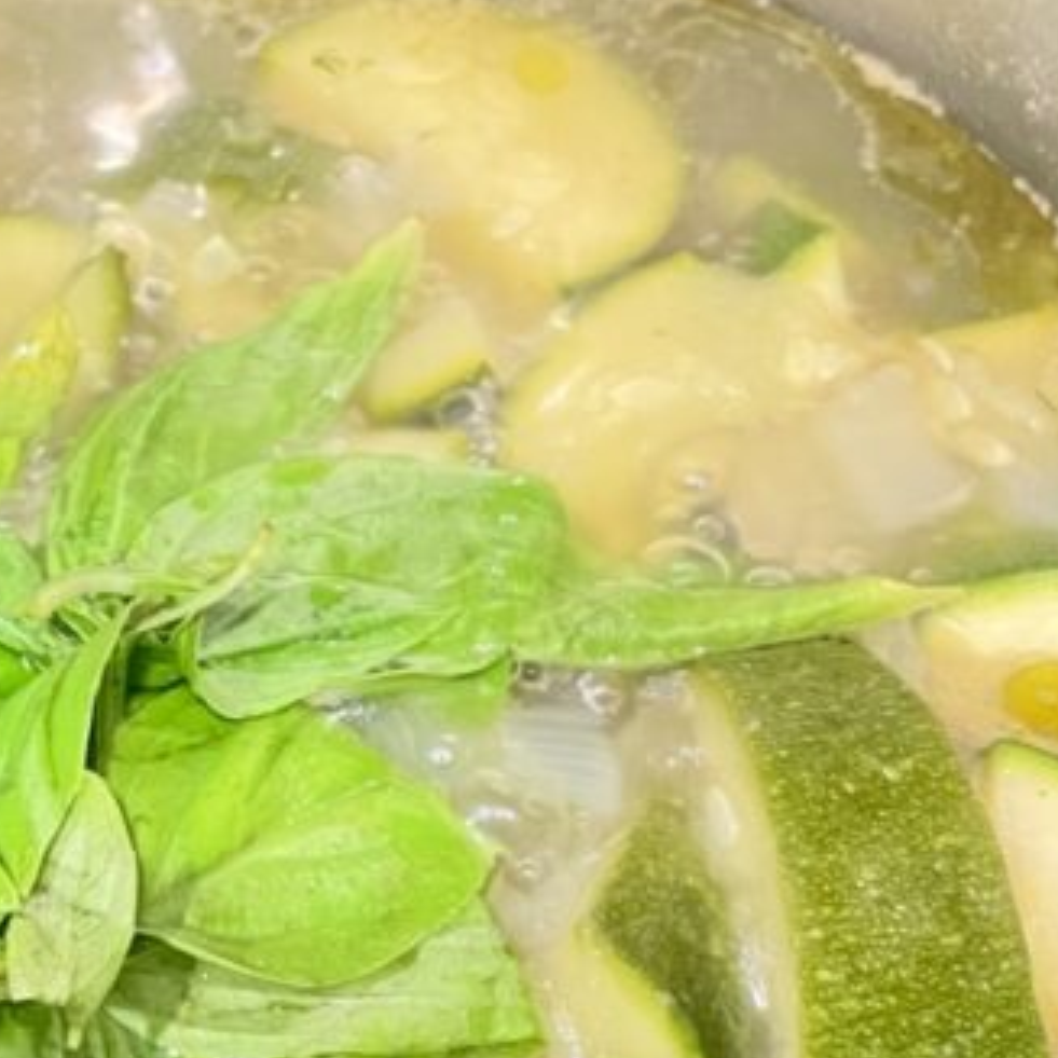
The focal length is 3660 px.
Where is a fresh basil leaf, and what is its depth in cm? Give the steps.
Pixel: (435, 587)
Edge pixels: (131, 561), (926, 600)
Apparent size = √((926 - 131)² + (600 - 561)²) = 796 px
True size ≈ 7.0 cm
Depth = focal length × true size / apparent size = 3660 × 7.0 / 796 = 32.2 cm
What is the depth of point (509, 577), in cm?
32.4
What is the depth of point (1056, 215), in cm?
39.5
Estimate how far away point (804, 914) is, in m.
0.322
